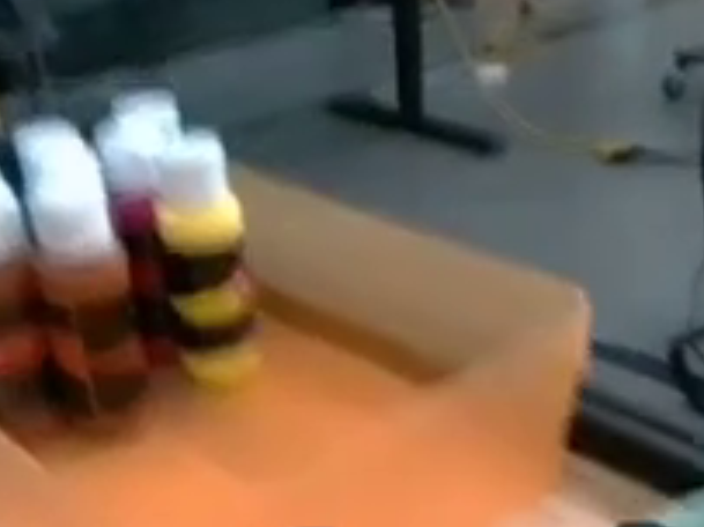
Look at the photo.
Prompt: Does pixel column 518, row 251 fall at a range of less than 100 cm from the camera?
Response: No.

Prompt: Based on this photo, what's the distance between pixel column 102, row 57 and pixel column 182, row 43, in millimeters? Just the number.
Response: 372

